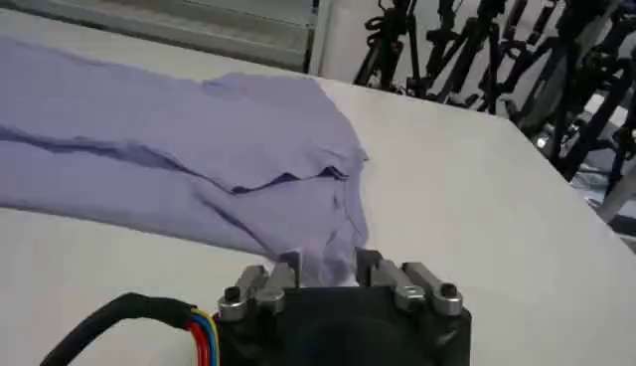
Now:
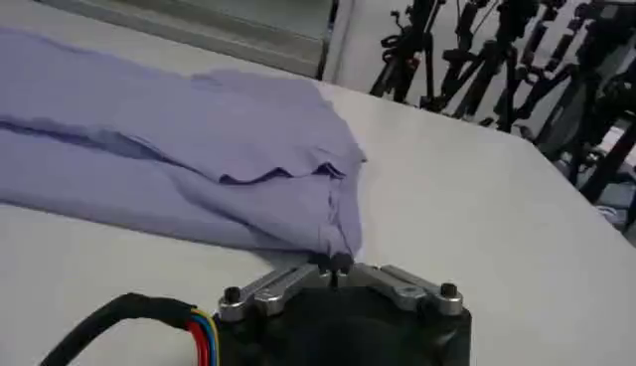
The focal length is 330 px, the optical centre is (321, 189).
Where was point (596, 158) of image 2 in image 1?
[577, 128]
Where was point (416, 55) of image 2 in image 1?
[400, 37]
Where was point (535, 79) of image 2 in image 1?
[517, 53]
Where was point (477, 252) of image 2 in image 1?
[460, 234]
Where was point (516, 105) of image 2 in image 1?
[500, 80]
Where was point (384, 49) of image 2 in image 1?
[368, 32]
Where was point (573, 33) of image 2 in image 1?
[553, 5]
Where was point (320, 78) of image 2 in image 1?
[308, 67]
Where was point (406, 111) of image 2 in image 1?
[393, 100]
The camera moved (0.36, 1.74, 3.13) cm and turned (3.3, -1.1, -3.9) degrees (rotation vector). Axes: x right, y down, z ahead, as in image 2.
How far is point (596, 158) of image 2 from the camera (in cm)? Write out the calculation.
Match in image 1: (577, 128)
Lens distortion: small
With the camera's turn undone = (577, 128) rotated by (-3.3, 1.1, 3.9) degrees = (588, 165)
Parallax in x = 588 - 596 = -8 px, too small to triangulate
Estimated depth ≈ 110.3 cm
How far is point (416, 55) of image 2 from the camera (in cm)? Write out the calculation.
Match in image 1: (400, 37)
Lens distortion: small
With the camera's turn undone = (400, 37) rotated by (-3.3, 1.1, 3.9) degrees = (414, 65)
Parallax in y = 65 - 55 = 10 px
Pixels from centre = 65 - 189 = -124 px
Depth = (focal length * move down - pixels from centre * move ahead) / parallax = (330 * 1.74 - (-124) * 3.13) / 10 = (574.2 - (-388.12)) / 10 = 962.32 / 10 = 96.2 cm
